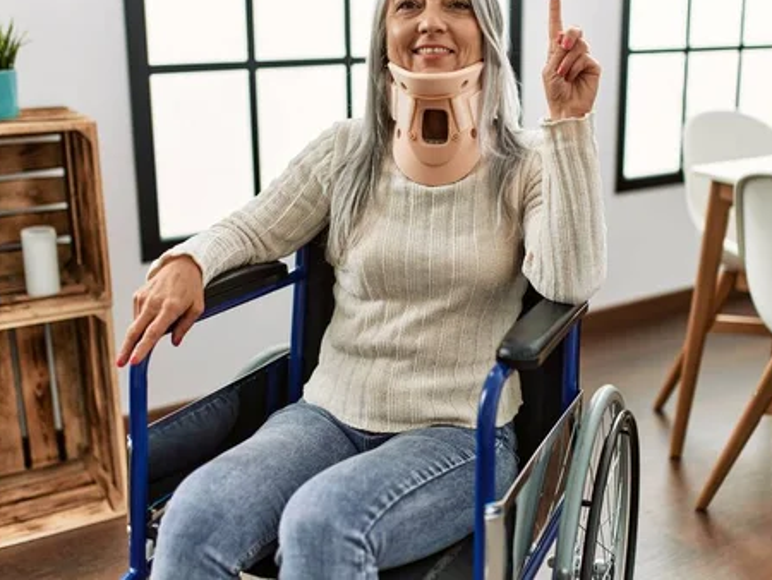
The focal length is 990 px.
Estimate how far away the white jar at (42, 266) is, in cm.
199.3
